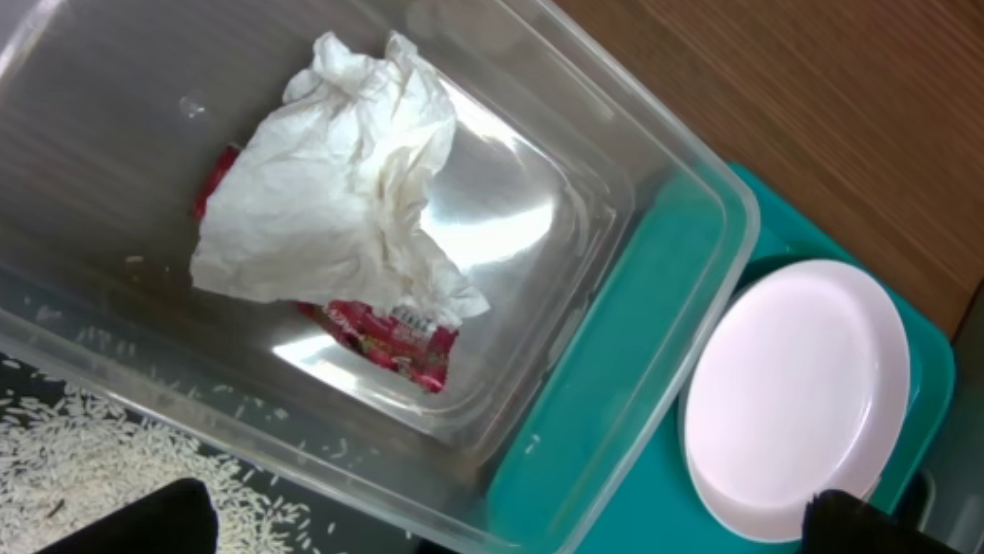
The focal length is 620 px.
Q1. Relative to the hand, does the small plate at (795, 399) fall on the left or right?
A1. Right, no doubt.

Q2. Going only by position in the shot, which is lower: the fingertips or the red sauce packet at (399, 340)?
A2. In the shot, the fingertips appear lower than the red sauce packet at (399, 340).

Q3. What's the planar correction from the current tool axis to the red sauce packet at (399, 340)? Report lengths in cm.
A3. The gripper should go 5.1 cm to the left and 6.7 cm down.

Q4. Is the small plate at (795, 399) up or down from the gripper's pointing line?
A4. In the gripper frame, pointing straight at the small plate at (795, 399) requires the gripper to move down.

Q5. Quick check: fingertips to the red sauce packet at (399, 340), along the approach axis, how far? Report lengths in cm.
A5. It's 16.7 cm.

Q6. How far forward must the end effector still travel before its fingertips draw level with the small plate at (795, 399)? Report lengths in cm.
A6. Roughly 27.3 cm ahead of the tips.

